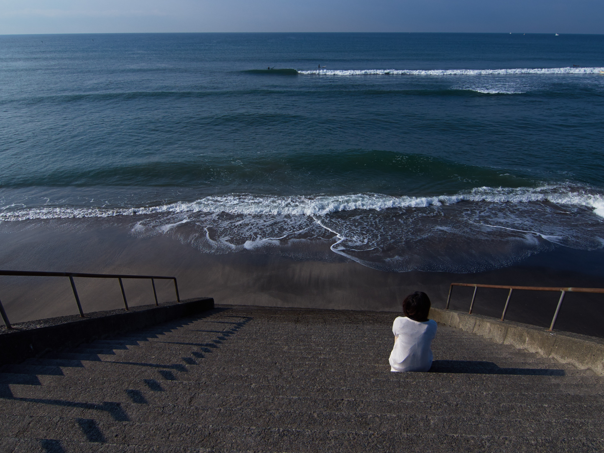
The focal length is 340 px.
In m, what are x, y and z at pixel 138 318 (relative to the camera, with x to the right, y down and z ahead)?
(-2.95, 1.65, 6.06)

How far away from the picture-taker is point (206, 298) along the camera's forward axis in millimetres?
8761

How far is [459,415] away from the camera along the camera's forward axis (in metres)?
2.76

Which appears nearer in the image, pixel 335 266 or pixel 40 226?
pixel 335 266

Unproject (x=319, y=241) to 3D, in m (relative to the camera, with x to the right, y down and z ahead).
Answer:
(0.62, 0.53, 11.89)

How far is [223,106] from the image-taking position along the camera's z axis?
30155 mm

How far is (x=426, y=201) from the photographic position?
48.3ft

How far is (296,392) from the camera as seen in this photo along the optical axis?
3.23m

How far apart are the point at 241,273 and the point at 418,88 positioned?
118 feet

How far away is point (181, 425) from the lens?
238 cm

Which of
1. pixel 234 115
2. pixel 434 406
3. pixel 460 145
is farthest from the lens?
pixel 234 115

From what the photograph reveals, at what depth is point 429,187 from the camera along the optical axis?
16.5 m

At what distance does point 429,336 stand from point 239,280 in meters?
7.28

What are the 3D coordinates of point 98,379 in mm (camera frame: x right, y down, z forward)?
(-1951, 1458, 3204)

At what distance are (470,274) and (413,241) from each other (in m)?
2.16

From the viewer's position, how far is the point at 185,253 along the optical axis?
11.3 meters

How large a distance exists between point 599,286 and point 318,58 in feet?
218

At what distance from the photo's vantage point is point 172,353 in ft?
13.9

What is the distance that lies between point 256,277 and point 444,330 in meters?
5.53

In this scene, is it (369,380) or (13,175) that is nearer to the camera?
(369,380)

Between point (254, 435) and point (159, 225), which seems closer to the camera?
point (254, 435)

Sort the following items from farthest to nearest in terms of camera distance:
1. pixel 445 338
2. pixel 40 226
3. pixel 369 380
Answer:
pixel 40 226
pixel 445 338
pixel 369 380

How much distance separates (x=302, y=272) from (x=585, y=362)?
23.9ft
